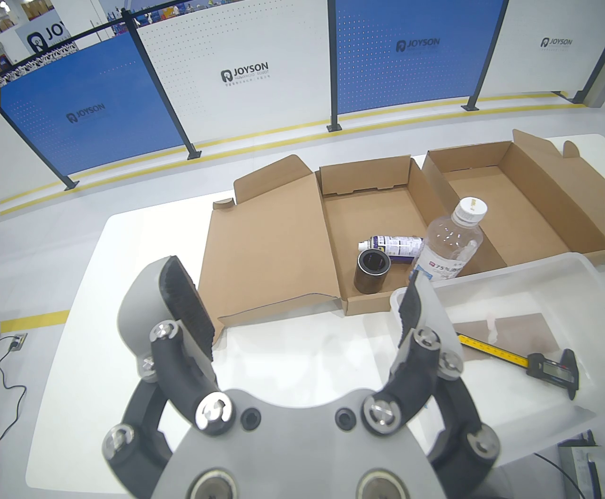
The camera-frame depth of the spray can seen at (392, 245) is 16 in.
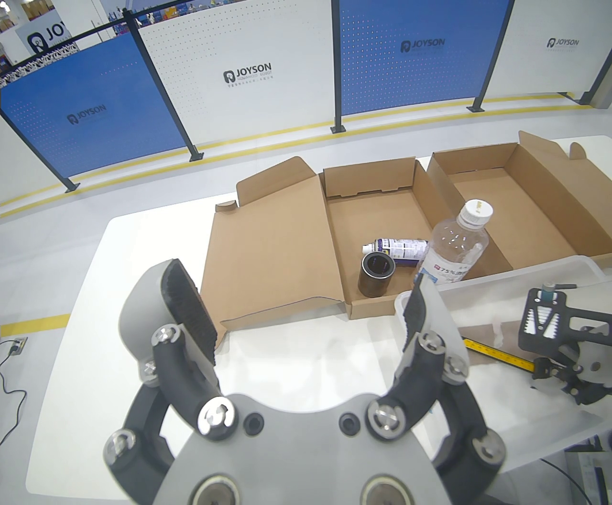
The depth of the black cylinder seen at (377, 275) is 14 in.
